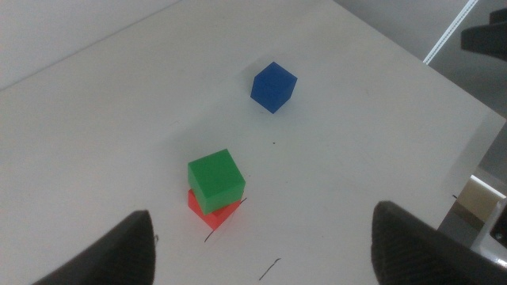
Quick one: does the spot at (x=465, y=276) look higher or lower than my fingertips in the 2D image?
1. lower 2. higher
1. lower
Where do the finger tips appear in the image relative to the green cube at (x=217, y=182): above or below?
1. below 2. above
1. below
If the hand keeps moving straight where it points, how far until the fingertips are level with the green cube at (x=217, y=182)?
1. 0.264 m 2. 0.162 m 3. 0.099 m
1. 0.264 m
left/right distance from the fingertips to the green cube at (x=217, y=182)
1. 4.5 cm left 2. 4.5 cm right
1. 4.5 cm left
